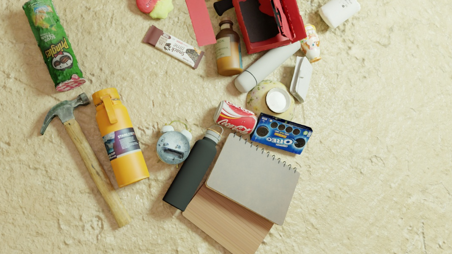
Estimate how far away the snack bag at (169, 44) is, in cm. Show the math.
Opposite edges: (146, 32), (200, 61)
Physical size: about 16.3 cm
Size in the image = sqrt((200 - 146)^2 + (61 - 32)^2) = 61 px
Focal length: about 390 px
Depth = focal length * physical size / size in the image = 390 * 16.3 / 61 = 104.2 cm
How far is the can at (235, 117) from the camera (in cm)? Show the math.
Opposite edges: (216, 110), (255, 125)
Physical size: about 11.0 cm
Size in the image = sqrt((255 - 216)^2 + (125 - 110)^2) = 42 px
Depth = focal length * physical size / size in the image = 390 * 11.0 / 42 = 102.1 cm
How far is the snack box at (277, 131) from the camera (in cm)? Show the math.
Opposite edges: (255, 126), (307, 142)
Physical size: about 14.5 cm
Size in the image = sqrt((307 - 255)^2 + (142 - 126)^2) = 54 px
Depth = focal length * physical size / size in the image = 390 * 14.5 / 54 = 104.7 cm
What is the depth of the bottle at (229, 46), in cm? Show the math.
Opposite edges: (225, 17), (231, 75)
Physical size: about 16.1 cm
Size in the image = sqrt((231 - 225)^2 + (75 - 17)^2) = 58 px
Depth = focal length * physical size / size in the image = 390 * 16.1 / 58 = 108.3 cm
